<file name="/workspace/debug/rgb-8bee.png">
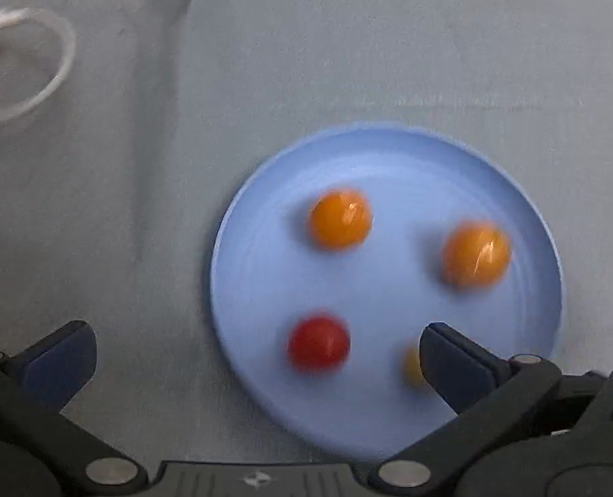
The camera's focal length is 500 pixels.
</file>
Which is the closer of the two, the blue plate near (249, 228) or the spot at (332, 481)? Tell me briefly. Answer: the spot at (332, 481)
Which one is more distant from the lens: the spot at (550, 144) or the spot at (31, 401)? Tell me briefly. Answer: Farther: the spot at (550, 144)
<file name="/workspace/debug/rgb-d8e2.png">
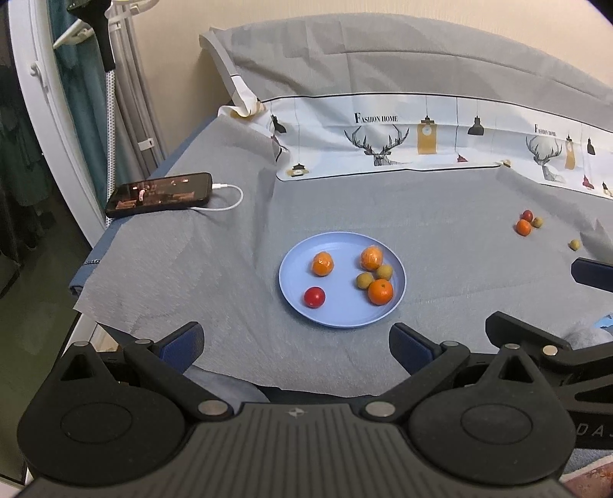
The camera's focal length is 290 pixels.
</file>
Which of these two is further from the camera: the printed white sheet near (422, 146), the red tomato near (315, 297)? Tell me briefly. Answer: The printed white sheet, it's more distant.
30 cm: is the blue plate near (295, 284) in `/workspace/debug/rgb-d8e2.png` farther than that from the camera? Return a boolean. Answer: True
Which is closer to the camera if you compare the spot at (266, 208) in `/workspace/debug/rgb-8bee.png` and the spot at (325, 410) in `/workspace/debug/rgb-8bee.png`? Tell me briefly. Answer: I'd say the spot at (325, 410) in `/workspace/debug/rgb-8bee.png`.
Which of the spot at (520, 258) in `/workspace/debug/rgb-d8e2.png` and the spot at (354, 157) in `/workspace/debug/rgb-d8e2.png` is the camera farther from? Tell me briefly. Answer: That's the spot at (354, 157) in `/workspace/debug/rgb-d8e2.png`.
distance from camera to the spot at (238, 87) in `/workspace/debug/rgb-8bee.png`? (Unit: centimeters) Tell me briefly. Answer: The depth is 35.3 cm.
